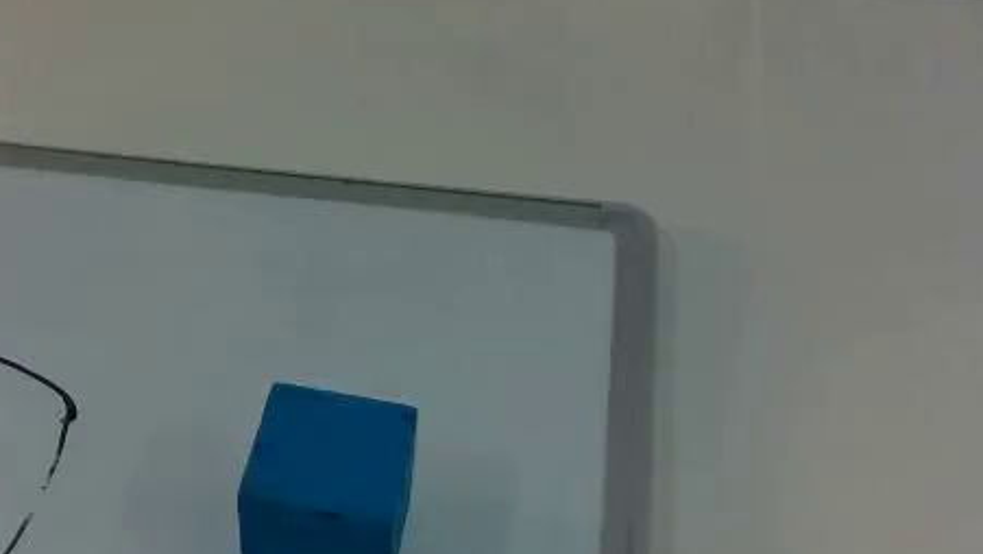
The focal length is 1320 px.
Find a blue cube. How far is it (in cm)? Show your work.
Position in the image: (328, 474)
Endpoints: (243, 478), (406, 508)
Size in the image = √((406 - 243)² + (508 - 478)²) = 166 px
Real size ≈ 5.2 cm
Distance from the camera = focal length · real size / size in the image = 1320 · 5.2 / 166 = 41.3 cm
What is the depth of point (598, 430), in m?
0.505
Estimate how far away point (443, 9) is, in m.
0.704
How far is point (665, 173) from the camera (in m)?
0.614
